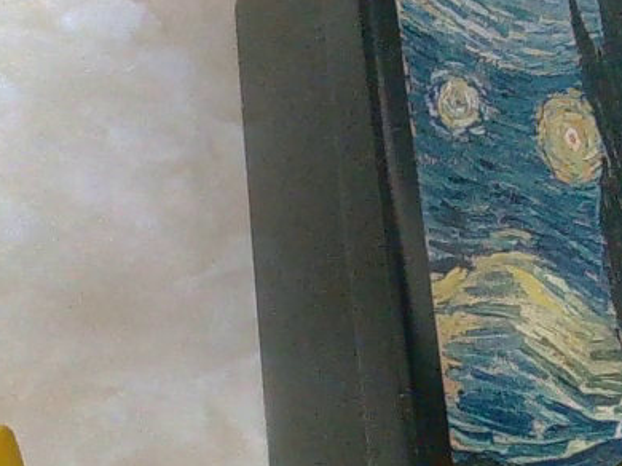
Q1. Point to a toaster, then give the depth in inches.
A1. No toaster in this image.

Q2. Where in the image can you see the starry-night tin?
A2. (579, 165)

